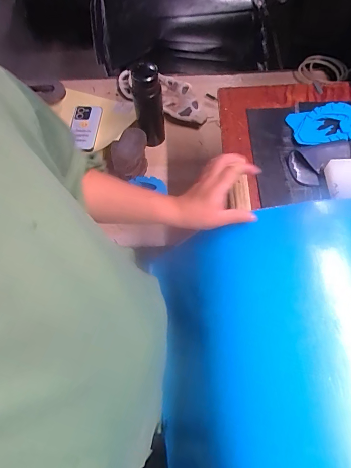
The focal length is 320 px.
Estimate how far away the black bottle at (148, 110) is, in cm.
81.6
